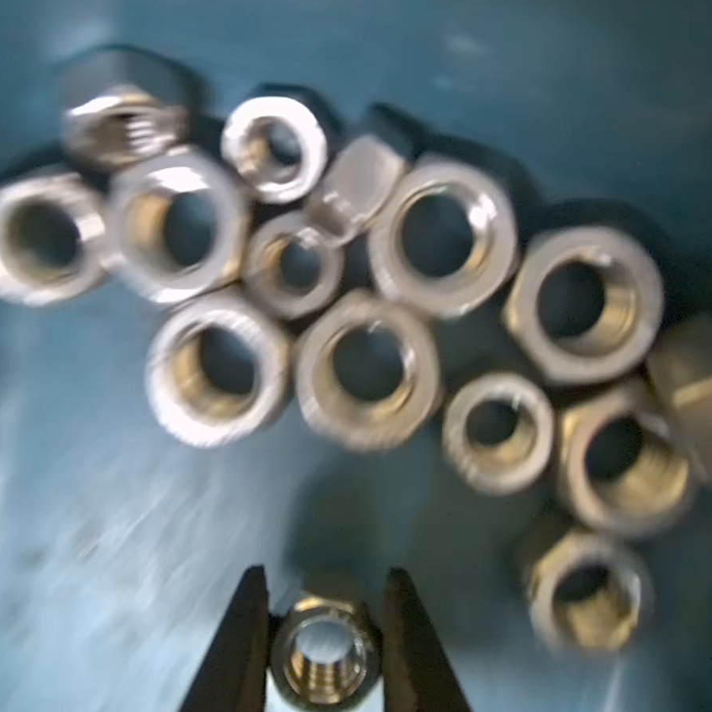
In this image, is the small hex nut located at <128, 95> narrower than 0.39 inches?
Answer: no
